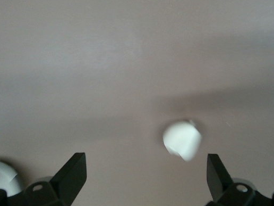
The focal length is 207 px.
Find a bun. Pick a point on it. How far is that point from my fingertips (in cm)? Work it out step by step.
Where the fingertips would meet: pixel (146, 166), depth ~ 16.4 cm
Bun: pixel (182, 140), depth ~ 31.7 cm
Forward = object depth - fingertip depth = 31.7 - 16.4 = 15.3 cm
Right of the fingertips ~ 4.6 cm
Down from the fingertips ~ 1.8 cm
Total distance = sqrt(forward**2 + right**2 + down**2) = sqrt(15.3**2 + 4.6**2 + 1.8**2) = 16.1 cm
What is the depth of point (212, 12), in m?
0.293
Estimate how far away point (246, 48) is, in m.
0.299
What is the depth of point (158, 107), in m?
0.325
